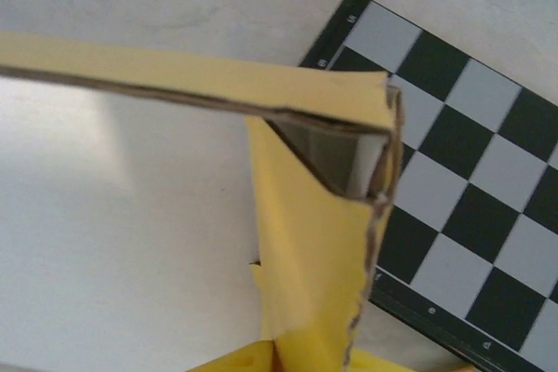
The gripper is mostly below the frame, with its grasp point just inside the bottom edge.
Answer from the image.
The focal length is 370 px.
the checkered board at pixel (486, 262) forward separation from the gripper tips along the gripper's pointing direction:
13 cm
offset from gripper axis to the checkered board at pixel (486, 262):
Right: 12 cm, down: 5 cm
